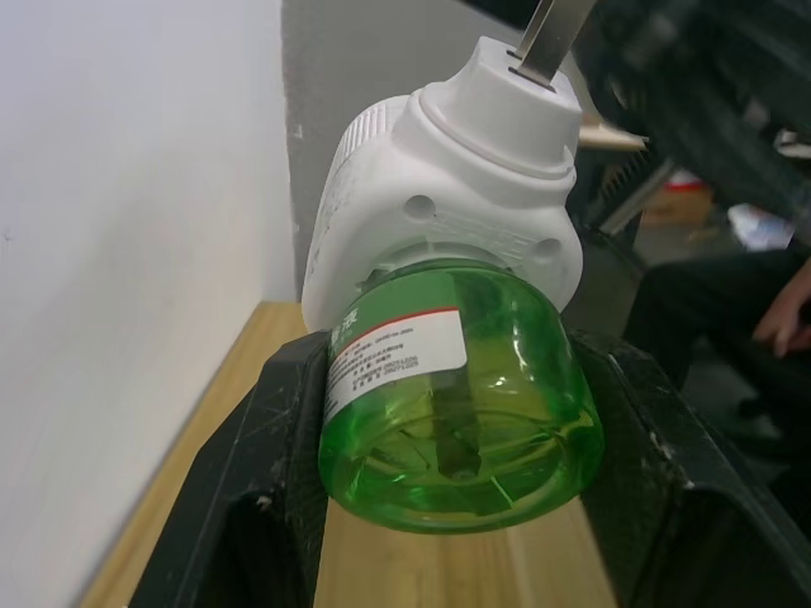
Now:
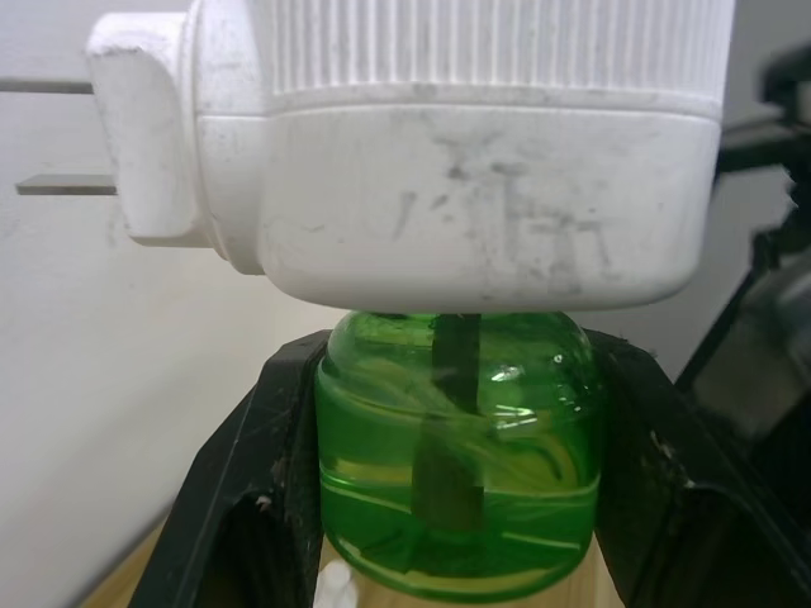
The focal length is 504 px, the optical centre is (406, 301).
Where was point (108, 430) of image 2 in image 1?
out of view
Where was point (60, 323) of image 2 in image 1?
out of view
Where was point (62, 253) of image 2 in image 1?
out of view
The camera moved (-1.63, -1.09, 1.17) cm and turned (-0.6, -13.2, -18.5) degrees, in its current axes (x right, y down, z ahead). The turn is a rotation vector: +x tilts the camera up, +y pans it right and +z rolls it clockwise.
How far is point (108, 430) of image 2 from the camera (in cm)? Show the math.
Same point in image 1: out of view, so can't triangulate
Depth by eye ≈ 22.3 cm
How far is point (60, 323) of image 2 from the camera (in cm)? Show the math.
Same point in image 1: out of view, so can't triangulate
Depth by eye ≈ 18.6 cm
